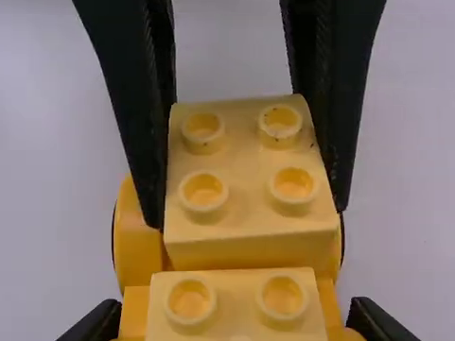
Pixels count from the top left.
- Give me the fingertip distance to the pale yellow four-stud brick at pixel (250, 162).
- 44 mm.
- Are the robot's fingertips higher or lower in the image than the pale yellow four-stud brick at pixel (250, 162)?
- Lower.
